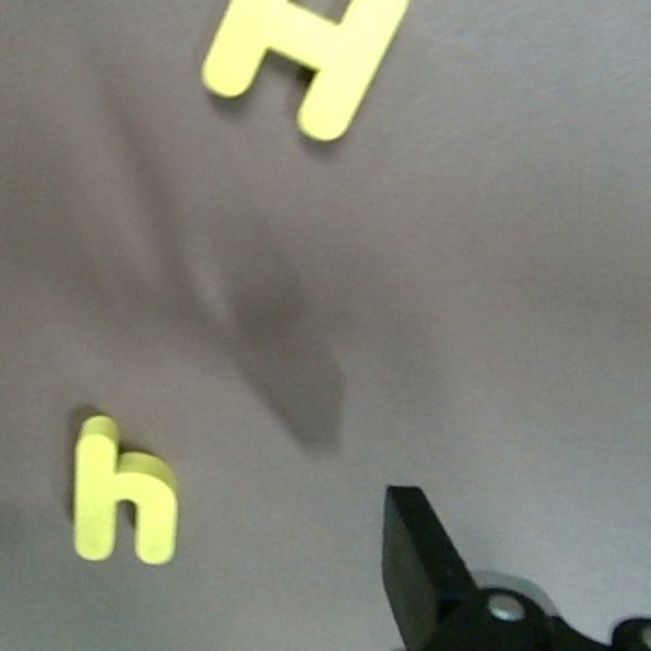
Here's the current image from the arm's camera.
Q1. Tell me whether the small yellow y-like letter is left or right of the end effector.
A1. Left.

